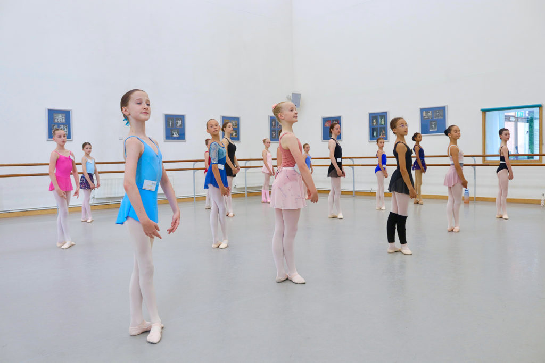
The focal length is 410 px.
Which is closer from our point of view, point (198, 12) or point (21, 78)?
point (21, 78)

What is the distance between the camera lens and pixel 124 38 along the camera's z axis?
886cm

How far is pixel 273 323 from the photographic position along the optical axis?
2.37 meters

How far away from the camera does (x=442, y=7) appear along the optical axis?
890cm

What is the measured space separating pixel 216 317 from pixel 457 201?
3732 mm

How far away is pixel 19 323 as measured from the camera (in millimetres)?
2443

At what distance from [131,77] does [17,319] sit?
7334 millimetres

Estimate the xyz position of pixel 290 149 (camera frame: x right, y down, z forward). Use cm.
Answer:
(13, -24, 296)

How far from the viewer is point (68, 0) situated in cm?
814

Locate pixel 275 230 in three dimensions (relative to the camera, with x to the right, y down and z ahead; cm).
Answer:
(3, 39, 325)

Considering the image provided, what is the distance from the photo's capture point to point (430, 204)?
26.3 ft

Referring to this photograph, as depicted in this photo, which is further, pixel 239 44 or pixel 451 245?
pixel 239 44

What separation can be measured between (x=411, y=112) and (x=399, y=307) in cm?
777

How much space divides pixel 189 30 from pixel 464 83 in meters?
6.42

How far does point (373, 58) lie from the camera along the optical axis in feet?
33.3

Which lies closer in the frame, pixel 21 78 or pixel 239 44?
pixel 21 78

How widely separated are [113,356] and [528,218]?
6089 millimetres

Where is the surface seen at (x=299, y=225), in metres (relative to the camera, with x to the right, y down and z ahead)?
(0.39, 0.63, 5.84)

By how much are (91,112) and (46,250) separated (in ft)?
15.1

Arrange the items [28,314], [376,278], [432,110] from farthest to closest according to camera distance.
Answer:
[432,110]
[376,278]
[28,314]

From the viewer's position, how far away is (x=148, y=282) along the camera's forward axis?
2256mm

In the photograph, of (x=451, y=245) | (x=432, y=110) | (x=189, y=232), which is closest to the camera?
(x=451, y=245)

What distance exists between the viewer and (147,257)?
221cm
